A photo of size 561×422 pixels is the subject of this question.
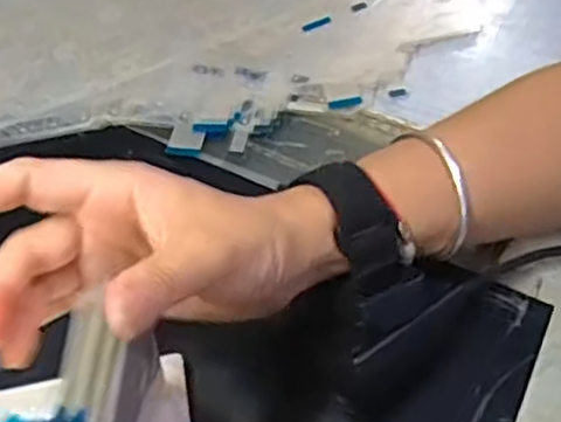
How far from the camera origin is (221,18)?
51.6cm

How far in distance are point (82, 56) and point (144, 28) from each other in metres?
0.046

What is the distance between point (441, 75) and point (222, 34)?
0.484 feet

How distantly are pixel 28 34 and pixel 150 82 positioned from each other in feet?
0.355

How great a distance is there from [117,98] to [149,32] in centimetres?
6.1

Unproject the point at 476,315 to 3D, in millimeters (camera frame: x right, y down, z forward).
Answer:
(94, 49, 381)

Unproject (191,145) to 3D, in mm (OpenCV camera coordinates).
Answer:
(-53, -40, 457)

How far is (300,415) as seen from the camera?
35.3 centimetres

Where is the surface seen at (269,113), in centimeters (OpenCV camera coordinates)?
(-0.7, -6.0, 46.6)

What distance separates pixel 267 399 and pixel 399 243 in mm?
91

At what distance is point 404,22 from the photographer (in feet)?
1.635

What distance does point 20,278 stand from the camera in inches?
11.55

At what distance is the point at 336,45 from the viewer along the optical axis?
0.496m

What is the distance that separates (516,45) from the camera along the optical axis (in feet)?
1.584

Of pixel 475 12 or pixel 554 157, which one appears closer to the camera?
pixel 554 157

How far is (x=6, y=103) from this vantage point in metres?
0.489

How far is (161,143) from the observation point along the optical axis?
468 millimetres

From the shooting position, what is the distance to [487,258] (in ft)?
1.277

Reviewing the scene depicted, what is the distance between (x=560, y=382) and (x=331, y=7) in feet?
0.921
